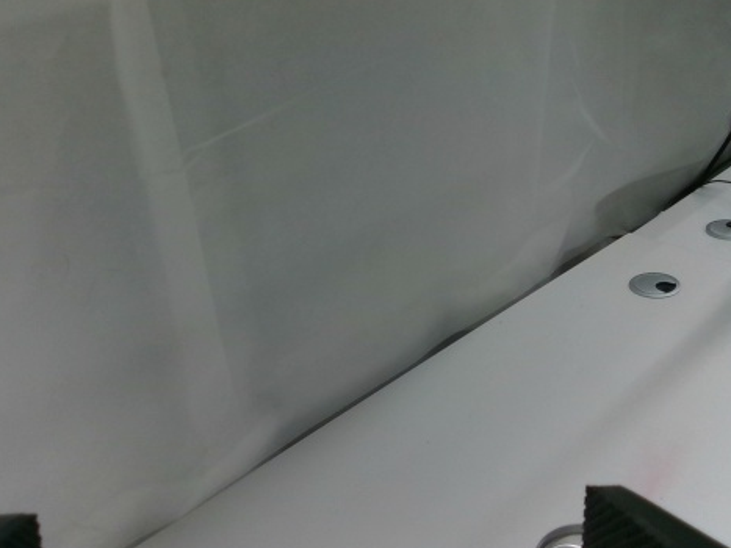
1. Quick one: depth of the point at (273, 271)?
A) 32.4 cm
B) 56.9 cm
B) 56.9 cm
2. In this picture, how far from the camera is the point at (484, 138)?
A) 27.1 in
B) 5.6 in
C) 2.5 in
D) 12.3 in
A) 27.1 in
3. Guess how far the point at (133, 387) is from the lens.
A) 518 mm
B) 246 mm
A) 518 mm
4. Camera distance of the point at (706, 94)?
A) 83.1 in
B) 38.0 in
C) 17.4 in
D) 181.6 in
B) 38.0 in
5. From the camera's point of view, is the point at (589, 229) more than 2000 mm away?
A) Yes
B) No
B) No
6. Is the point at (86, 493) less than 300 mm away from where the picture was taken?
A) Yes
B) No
B) No
